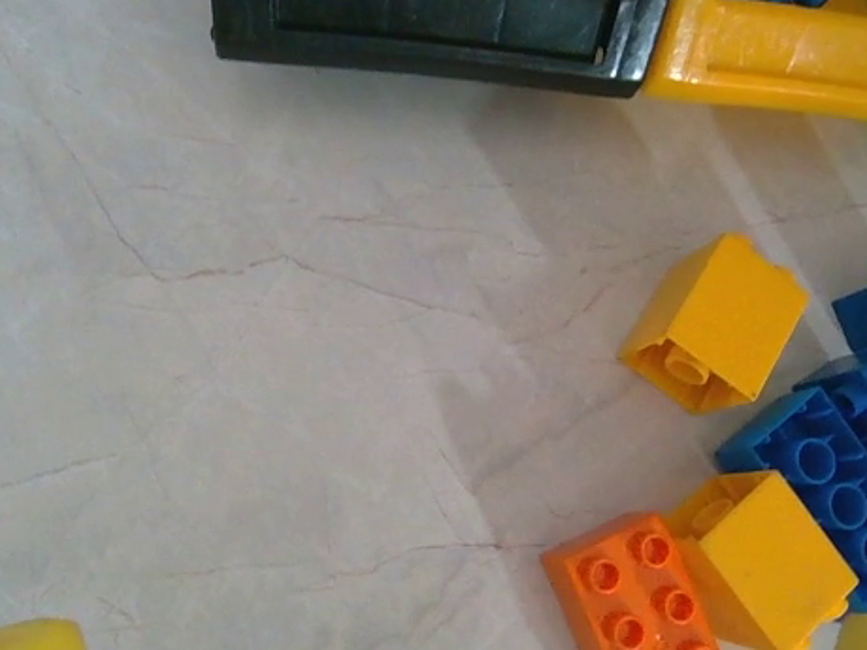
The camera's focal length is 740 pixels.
Q: Rotate this image 180 degrees: would the yellow brick at (766, 562) then appear lower than the loose legos?
[A] yes
[B] no
A: [B]
Q: Working up from the photo's lower edge, would the large blue brick at (841, 490) be met later than the loose legos?
[A] no
[B] yes
A: [A]
